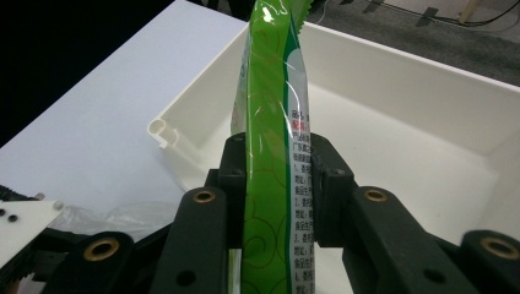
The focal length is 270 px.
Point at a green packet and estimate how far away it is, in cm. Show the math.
Location: (271, 101)
Opposite edges: (247, 147), (309, 146)
Size in pixels = √((309 - 247)² + (147 - 146)²) = 62 px
True size ≈ 2.1 cm
Depth = focal length · true size / size in pixels = 270 · 2.1 / 62 = 9.1 cm
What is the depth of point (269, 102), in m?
0.088
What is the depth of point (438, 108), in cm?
25.2
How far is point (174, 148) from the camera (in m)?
0.253
